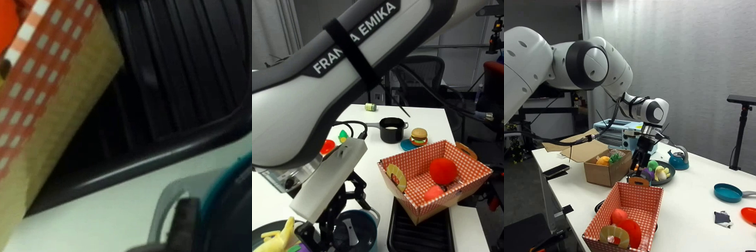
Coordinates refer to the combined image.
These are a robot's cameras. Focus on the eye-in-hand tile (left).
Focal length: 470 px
How far away from the viewer does the spot at (40,199) sit? Tell me briefly. Answer: 294 mm, roughly.
camera to the spot at (9,72) distance pls
Answer in a sentence. Answer: I'd say 188 mm.
Depth reading at the spot at (32,150)? Tell me briefly. Answer: Estimated at 242 mm.
I need to know: is the spot at (125,229) over 100 mm from the camera? Answer: yes
I'd like to know the distance between the spot at (40,199) and the spot at (57,175). Tell me briefly. Answer: Roughly 27 mm.
